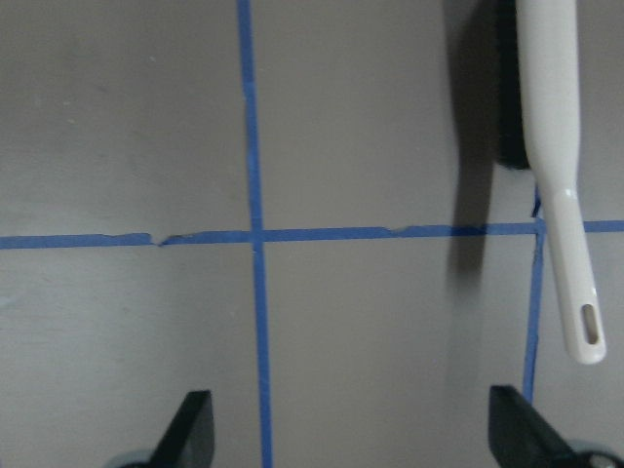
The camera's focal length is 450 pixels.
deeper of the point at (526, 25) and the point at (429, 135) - the point at (429, 135)
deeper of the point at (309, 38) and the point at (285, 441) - the point at (285, 441)
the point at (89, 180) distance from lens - 350 millimetres
